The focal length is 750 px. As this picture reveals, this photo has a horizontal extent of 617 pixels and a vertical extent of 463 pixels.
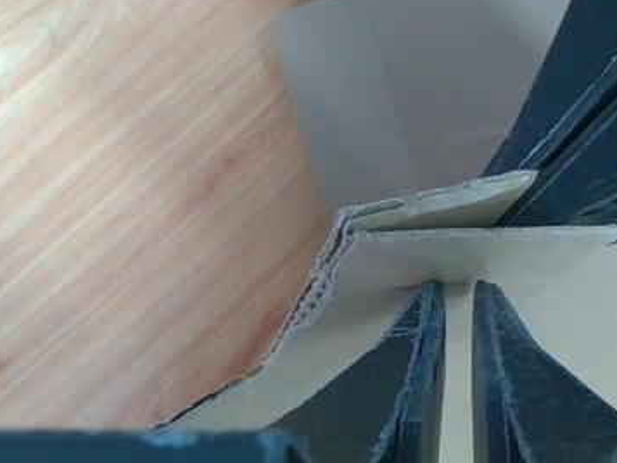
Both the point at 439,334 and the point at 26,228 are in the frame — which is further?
the point at 26,228

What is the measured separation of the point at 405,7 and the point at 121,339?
8.94 inches

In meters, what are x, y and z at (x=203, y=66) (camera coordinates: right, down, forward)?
(-0.052, -0.086, 0.403)

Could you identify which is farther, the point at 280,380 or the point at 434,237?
the point at 280,380

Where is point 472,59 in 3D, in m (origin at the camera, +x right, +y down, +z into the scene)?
(0.092, -0.097, 0.409)

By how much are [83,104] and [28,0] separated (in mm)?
58

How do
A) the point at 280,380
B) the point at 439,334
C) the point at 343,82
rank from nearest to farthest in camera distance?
the point at 439,334 < the point at 280,380 < the point at 343,82

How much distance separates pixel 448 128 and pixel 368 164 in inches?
1.95

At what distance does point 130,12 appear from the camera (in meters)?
0.402

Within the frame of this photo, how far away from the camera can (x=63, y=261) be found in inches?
15.61

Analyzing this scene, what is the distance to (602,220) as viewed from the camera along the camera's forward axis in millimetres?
143

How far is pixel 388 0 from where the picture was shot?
405 mm

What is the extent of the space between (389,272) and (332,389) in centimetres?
4.1

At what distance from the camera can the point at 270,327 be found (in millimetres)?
400

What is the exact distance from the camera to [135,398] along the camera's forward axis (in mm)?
396

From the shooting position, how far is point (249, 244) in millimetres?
401

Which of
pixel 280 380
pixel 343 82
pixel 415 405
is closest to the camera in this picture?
pixel 415 405

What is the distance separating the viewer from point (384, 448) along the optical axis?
0.071 meters

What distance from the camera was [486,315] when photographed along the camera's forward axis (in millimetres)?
120

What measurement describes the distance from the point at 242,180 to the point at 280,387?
0.259 m

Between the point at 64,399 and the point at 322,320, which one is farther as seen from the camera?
the point at 64,399

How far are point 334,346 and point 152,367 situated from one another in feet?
0.880

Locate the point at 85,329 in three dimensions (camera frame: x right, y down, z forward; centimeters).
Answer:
(-10.6, 4.7, 39.6)
